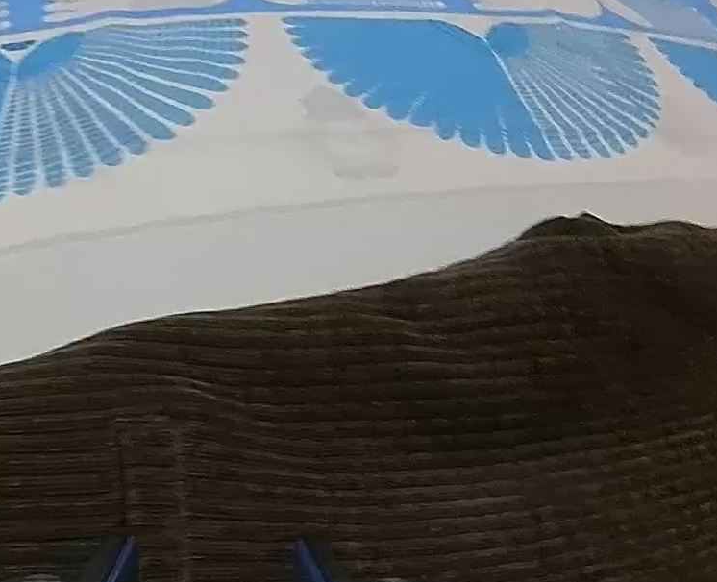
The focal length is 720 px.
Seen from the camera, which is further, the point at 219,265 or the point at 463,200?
the point at 463,200

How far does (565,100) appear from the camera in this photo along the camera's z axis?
42.6 centimetres

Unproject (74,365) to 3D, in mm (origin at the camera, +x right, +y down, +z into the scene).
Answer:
(-77, 19, 183)

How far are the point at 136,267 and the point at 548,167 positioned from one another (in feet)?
0.724

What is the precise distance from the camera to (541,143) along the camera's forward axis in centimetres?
38.9

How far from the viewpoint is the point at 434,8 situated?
478mm

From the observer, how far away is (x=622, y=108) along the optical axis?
0.436 metres

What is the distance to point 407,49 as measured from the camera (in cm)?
43.1

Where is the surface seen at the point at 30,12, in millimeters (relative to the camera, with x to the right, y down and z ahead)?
(-203, -189, 410)

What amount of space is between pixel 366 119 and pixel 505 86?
10.5 cm

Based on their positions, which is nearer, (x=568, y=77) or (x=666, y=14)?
(x=568, y=77)

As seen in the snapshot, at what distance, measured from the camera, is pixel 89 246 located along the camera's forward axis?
0.286 metres

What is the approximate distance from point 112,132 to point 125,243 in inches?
3.12

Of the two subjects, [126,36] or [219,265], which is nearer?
[219,265]

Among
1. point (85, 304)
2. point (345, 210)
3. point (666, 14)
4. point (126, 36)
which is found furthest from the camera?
point (666, 14)

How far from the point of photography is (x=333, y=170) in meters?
0.341

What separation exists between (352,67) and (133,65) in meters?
0.124

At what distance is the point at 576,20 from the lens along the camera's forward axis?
51.2 centimetres

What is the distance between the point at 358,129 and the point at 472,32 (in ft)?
0.511

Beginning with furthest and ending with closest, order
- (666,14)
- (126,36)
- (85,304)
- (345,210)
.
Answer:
(666,14) → (126,36) → (345,210) → (85,304)

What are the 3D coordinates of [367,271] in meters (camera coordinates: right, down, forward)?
(0.004, -0.008, 0.301)

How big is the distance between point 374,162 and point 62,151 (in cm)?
15.1

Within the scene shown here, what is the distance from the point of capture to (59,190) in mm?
305
